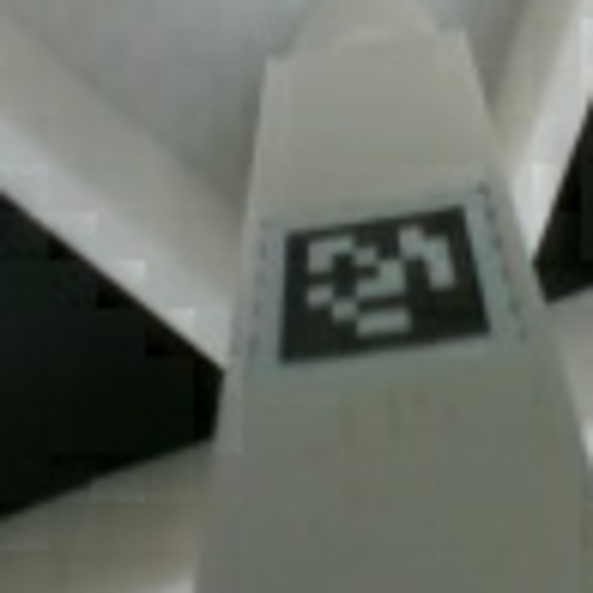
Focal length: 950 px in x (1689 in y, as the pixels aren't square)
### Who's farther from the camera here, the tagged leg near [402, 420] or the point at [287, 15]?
the point at [287, 15]

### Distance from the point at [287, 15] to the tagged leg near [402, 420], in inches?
3.9 inches

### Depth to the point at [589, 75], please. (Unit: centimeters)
15.2 centimeters

